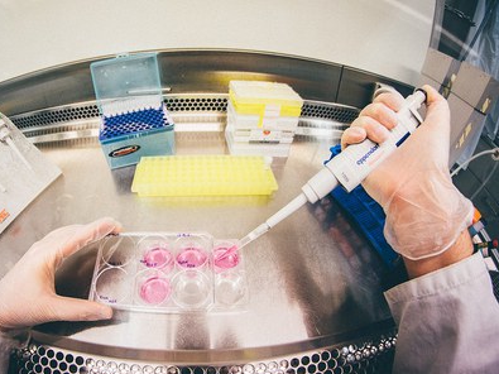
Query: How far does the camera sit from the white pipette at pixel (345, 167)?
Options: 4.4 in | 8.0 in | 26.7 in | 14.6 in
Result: 14.6 in
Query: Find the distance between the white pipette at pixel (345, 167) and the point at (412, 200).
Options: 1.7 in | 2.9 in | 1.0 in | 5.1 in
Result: 2.9 in
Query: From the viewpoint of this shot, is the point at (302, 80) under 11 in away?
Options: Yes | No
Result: No
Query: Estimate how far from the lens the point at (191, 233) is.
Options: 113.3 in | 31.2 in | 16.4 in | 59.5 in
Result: 16.4 in
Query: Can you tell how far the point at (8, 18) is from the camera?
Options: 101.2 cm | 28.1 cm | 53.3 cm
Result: 53.3 cm
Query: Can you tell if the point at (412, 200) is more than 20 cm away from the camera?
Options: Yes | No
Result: Yes
